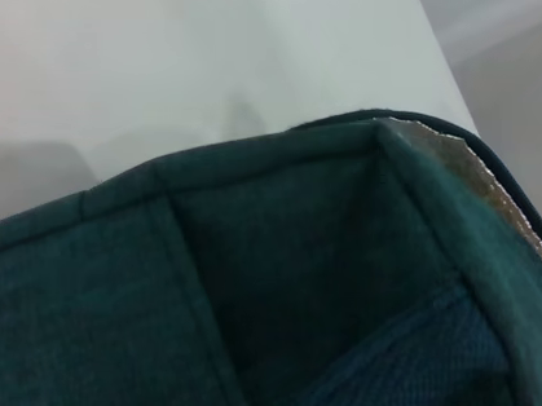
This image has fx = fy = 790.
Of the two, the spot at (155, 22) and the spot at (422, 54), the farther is the spot at (422, 54).
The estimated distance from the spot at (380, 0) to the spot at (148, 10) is 36 cm.
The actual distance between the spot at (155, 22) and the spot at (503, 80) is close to 131 cm.
